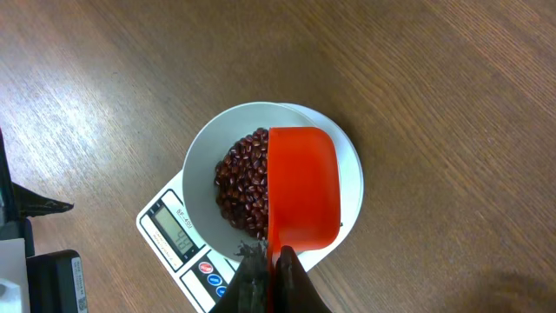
<question>The surface at (506, 70) is how far from the surface at (470, 202) in metres?</question>
<answer>0.128 m</answer>
<question>Please tell me the depth of the surface at (233, 176) as seen from the camera. Use metres.</question>
<answer>0.248 m</answer>
<question>How far away does the surface at (226, 113) sit from the point where this was shot in metres?</question>
<answer>0.216 m</answer>
